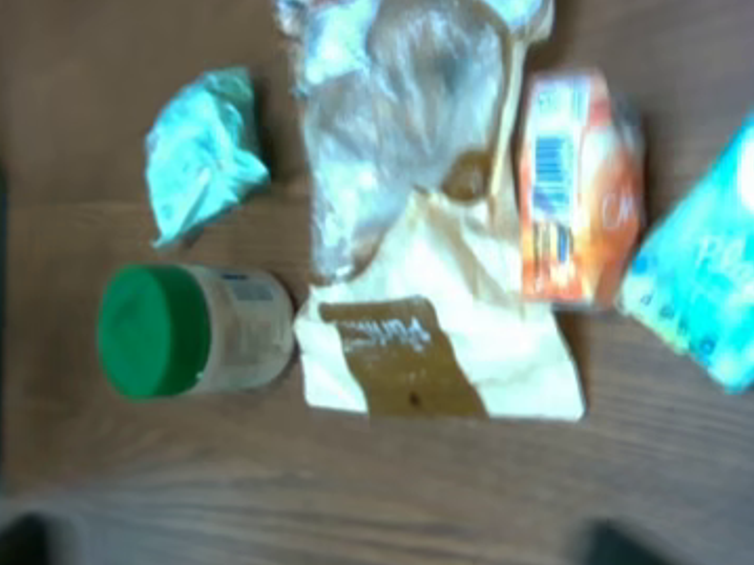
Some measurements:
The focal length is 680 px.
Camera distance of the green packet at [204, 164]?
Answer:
Around 0.384 meters.
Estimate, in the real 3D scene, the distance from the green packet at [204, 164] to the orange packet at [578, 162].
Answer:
The distance is about 0.227 meters.
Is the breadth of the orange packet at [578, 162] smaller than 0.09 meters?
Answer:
Yes.
